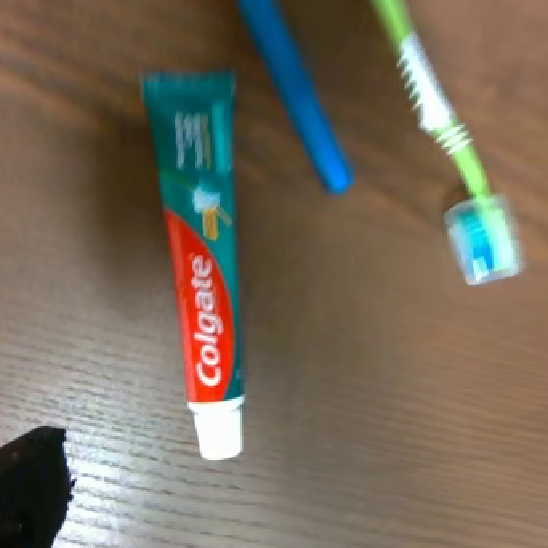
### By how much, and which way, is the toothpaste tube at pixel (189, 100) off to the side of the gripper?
Close to 0.043 metres left.

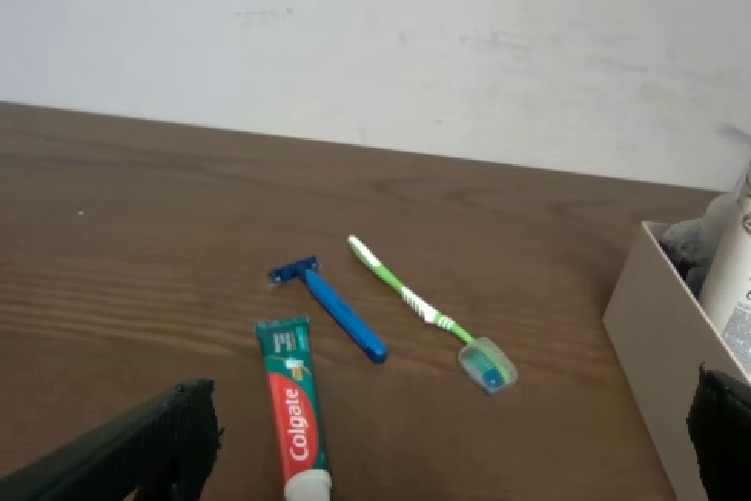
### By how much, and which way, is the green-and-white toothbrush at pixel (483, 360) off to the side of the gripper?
Close to 0.024 metres right.

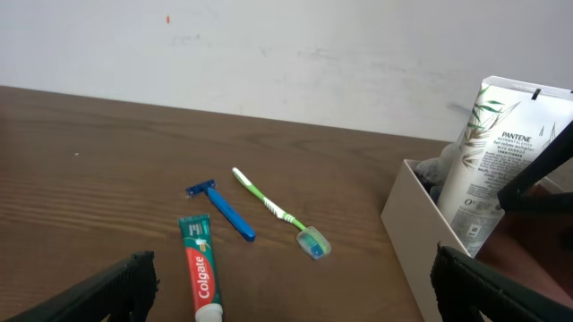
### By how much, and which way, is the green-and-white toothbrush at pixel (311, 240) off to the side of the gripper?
Close to 0.024 metres right.

